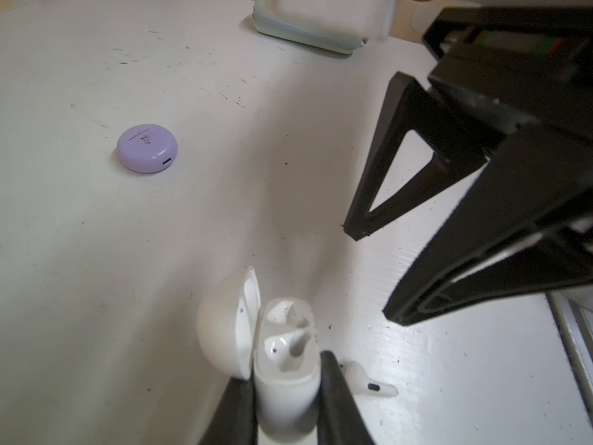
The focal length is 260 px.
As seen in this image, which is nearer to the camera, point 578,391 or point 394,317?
point 394,317

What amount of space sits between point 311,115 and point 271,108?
50mm

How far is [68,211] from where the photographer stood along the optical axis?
200 mm

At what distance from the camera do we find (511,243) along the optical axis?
7.5 cm

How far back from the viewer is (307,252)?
212mm

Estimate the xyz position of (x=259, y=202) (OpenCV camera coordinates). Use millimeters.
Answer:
(-33, -17, 233)

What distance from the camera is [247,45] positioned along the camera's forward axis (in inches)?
15.91

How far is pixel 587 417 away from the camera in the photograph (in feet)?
0.578

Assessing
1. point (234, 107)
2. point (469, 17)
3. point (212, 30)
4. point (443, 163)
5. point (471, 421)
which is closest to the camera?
point (469, 17)

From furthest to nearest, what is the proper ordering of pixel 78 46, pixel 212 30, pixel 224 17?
pixel 224 17
pixel 212 30
pixel 78 46

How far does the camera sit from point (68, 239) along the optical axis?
18.8 centimetres

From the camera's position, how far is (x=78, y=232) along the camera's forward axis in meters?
0.192

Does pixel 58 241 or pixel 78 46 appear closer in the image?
pixel 58 241

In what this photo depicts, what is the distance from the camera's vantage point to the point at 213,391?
151 millimetres

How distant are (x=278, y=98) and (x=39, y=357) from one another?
31.4 cm

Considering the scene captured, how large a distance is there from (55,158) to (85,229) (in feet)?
0.285

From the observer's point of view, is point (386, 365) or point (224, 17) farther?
point (224, 17)

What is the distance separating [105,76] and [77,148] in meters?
0.125

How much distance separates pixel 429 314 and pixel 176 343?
0.471 ft

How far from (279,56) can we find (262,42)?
0.049m

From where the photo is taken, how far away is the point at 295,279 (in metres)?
0.198

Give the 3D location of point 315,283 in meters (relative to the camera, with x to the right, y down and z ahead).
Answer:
(0.014, 0.043, 0.198)

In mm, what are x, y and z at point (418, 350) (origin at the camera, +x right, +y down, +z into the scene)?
(83, 82, 182)
